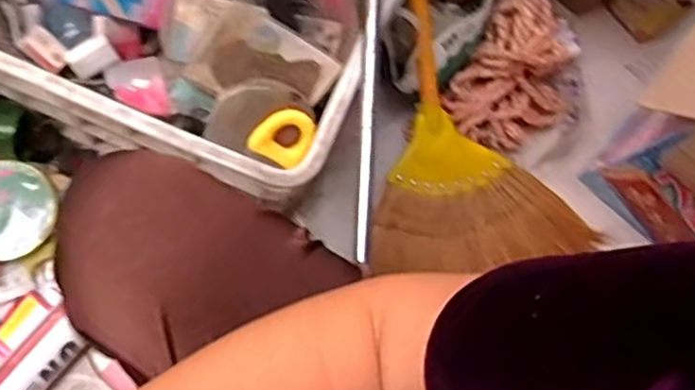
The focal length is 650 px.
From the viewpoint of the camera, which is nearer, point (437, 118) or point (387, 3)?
point (387, 3)

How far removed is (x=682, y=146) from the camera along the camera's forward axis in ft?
2.60

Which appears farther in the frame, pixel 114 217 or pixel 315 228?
pixel 315 228

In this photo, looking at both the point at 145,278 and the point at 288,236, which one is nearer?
the point at 145,278

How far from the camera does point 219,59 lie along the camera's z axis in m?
0.69

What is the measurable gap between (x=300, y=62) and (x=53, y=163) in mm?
411

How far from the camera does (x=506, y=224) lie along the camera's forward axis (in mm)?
943

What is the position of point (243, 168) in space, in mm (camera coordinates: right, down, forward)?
(-108, -28, 652)

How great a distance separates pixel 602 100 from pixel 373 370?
81.8 cm

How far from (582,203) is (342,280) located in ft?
1.93

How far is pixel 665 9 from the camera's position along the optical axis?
1018mm

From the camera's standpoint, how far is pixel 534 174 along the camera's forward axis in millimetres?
980

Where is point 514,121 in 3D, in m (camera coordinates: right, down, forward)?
(0.231, -0.108, 0.960)

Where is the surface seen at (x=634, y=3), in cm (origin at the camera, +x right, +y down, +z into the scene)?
(42.4, -29.2, 103.4)

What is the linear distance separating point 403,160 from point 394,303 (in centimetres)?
58.2

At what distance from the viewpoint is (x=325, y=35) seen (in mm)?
731

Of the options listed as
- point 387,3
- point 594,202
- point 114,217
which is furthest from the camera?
point 594,202

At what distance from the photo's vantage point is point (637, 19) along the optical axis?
1.06m

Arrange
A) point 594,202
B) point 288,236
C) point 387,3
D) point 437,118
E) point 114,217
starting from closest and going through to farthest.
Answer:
point 114,217
point 288,236
point 387,3
point 437,118
point 594,202

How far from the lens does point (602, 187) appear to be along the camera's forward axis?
98.4cm

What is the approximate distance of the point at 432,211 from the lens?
91.7cm

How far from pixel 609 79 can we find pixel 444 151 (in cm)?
30.9

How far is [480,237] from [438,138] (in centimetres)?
15.0
